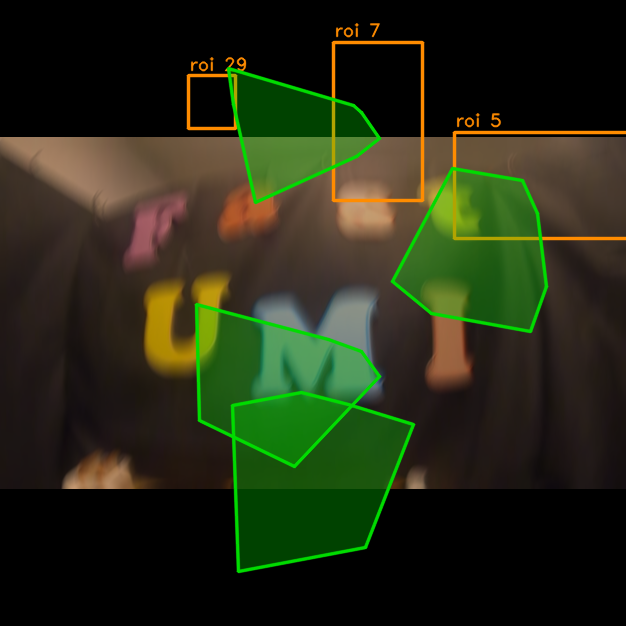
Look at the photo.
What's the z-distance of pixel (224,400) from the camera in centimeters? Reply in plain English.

Depth: 72.1 centimeters.

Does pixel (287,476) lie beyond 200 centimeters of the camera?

nope

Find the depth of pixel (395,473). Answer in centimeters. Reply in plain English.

Pixel (395,473) sits about 62.8 centimeters away.

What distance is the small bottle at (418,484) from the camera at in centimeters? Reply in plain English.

About 45.7 centimeters.

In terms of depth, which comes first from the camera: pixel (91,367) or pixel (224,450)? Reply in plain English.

Pixel (224,450) is the nearer one.

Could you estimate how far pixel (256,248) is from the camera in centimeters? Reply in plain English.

That's 82.1 centimeters.

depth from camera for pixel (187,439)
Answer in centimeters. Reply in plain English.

The depth is 70.2 centimeters.

